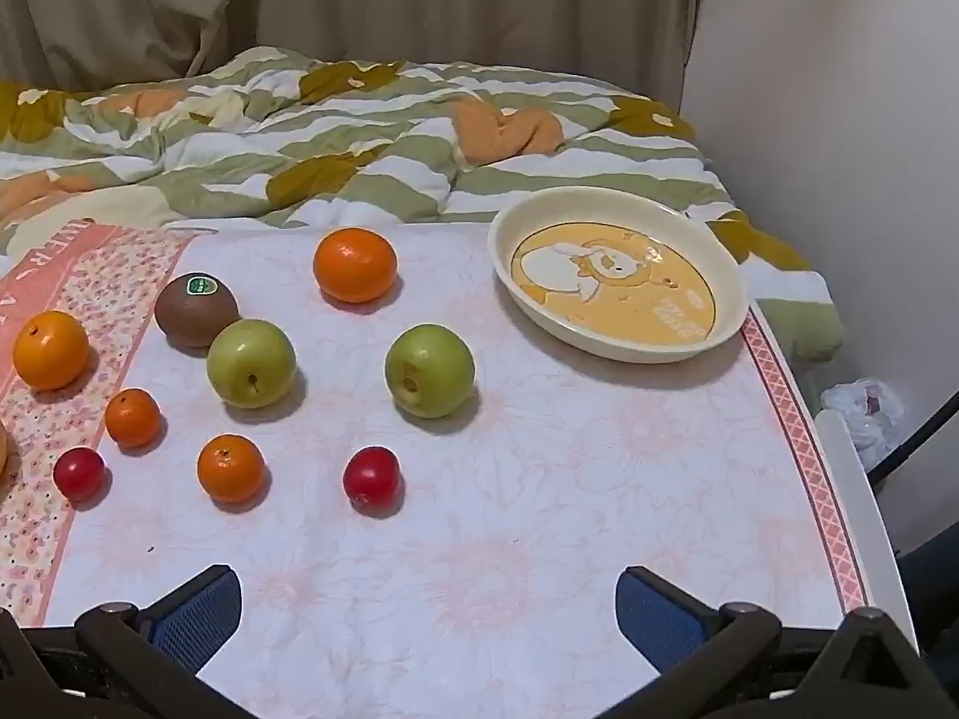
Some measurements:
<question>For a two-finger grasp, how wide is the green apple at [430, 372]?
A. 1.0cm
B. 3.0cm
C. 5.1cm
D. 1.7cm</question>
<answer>C</answer>
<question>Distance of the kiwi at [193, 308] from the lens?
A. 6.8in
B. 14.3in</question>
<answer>B</answer>
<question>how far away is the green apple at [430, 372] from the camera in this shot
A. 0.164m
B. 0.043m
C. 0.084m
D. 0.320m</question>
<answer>D</answer>
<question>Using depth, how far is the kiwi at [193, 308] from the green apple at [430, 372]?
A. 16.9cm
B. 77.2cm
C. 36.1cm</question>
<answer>A</answer>
